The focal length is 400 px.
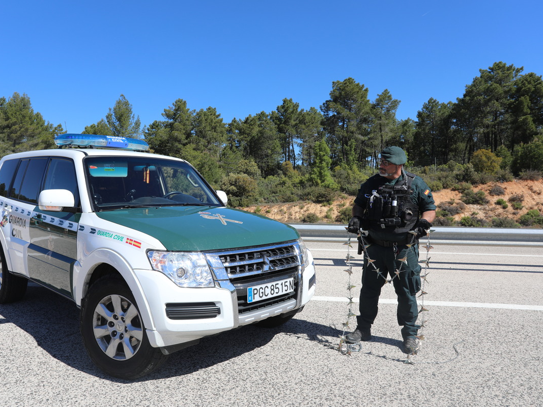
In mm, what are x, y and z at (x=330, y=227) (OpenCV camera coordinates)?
(1282, 520, 8925)

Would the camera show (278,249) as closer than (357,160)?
Yes

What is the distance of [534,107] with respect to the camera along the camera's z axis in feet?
156

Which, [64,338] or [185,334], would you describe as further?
[64,338]

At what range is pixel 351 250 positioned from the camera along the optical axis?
9600 mm

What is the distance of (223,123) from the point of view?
210ft

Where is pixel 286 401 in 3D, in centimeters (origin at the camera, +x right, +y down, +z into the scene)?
(10, 136, 279)

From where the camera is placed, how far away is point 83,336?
3162mm

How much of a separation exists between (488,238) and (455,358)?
4.92 meters

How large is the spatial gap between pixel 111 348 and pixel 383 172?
274 cm

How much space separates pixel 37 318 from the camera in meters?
4.43

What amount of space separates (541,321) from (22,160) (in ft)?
20.8

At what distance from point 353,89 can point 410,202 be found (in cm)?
5662

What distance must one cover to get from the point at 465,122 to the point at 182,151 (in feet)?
119

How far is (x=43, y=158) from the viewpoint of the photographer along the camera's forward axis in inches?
174

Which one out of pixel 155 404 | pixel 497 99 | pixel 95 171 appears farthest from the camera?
pixel 497 99

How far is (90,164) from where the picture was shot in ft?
12.8

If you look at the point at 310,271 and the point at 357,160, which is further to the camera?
the point at 357,160

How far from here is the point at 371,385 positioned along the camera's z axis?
3.05 m

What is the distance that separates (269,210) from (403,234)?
28029mm

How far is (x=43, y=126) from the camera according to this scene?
62145 mm

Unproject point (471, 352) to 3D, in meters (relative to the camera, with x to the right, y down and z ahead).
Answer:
(1.80, 1.35, 3.71)

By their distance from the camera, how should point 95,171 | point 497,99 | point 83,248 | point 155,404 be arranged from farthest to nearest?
point 497,99 → point 95,171 → point 83,248 → point 155,404
